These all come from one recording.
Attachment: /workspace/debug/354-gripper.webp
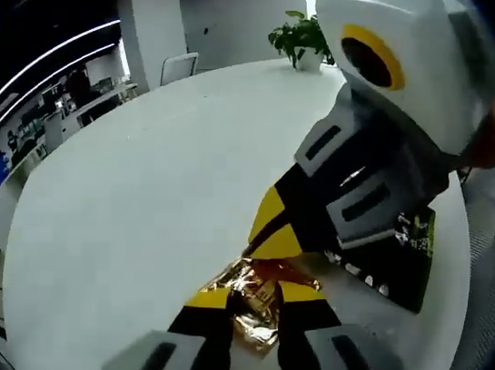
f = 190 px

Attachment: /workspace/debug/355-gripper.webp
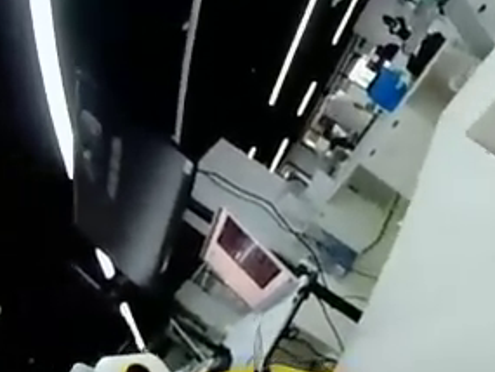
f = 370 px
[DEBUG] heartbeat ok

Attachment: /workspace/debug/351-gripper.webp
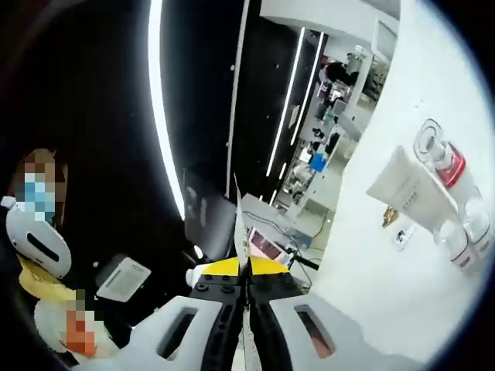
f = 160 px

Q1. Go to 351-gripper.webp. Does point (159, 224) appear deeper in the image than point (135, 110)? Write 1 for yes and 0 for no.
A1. 1

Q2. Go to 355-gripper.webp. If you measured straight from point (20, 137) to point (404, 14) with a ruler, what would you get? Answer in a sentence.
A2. My estimate is 509.7 centimeters.

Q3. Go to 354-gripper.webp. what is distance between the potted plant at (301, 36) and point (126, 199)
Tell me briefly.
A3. Straight line: 90.9 centimeters.

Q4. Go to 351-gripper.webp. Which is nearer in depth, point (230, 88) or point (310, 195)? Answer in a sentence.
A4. The nearer one is point (230, 88).

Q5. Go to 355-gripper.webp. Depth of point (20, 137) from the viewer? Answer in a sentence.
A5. That's 239.0 centimeters.

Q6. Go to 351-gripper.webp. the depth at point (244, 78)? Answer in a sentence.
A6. Its depth is about 264.7 centimeters.

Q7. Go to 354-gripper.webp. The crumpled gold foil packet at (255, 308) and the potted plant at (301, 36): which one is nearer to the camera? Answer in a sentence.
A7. That's the crumpled gold foil packet.

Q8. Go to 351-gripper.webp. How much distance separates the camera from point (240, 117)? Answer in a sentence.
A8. The depth is 323.3 centimeters.

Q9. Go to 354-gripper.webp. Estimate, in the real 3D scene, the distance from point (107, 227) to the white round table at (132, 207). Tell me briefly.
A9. Roughly 4.0 centimeters in a straight line.

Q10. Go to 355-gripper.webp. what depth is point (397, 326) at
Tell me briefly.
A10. About 50.2 centimeters.

